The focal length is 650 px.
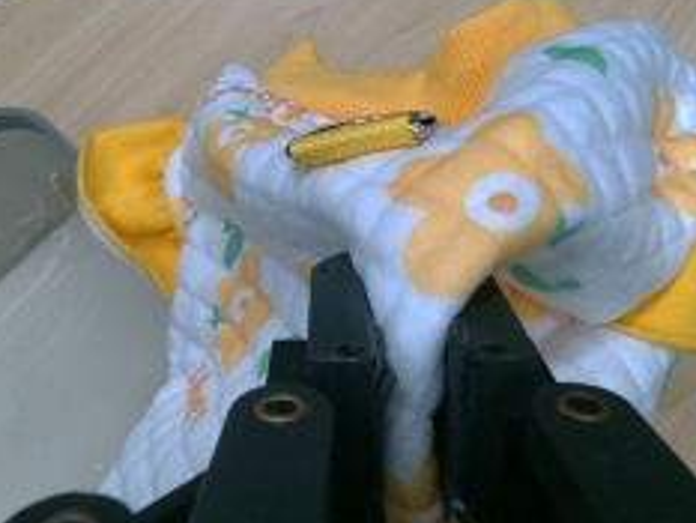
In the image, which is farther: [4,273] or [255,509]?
[4,273]

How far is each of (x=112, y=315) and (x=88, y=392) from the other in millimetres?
41

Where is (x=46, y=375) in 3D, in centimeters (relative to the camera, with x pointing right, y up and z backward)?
(-15.6, -5.9, -32.9)

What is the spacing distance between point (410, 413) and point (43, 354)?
0.985ft

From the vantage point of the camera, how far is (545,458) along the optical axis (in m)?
0.07

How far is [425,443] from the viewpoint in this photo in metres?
0.09

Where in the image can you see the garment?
[530,192]

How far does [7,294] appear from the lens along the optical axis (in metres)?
0.35

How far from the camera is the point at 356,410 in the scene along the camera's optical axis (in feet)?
0.25

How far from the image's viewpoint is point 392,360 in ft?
0.28

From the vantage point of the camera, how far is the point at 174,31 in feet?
1.31

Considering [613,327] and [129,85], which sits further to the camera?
[129,85]

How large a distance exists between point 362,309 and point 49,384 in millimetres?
292

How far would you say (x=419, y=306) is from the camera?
0.281ft

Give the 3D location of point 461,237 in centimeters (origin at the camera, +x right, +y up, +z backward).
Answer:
(1.5, 0.3, -8.7)

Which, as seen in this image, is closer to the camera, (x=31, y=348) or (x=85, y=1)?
(x=31, y=348)

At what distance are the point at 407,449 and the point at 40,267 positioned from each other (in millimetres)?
317

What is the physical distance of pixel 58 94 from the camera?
39.4 cm
